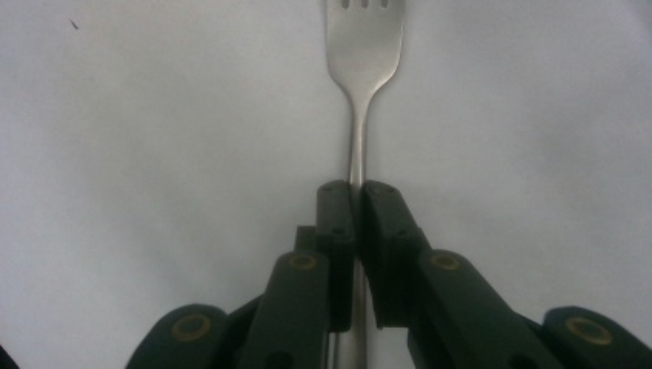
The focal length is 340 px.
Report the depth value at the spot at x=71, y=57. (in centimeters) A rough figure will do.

Depth: 11 cm.

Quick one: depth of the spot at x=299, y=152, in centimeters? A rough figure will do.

11 cm.

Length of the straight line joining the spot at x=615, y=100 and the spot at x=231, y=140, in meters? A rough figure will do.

It comes to 0.12 m.

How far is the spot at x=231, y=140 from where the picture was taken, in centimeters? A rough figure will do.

It's roughly 11 cm from the lens.

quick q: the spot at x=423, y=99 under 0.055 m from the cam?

No.

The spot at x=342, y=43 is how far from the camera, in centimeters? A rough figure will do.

Depth: 11 cm.

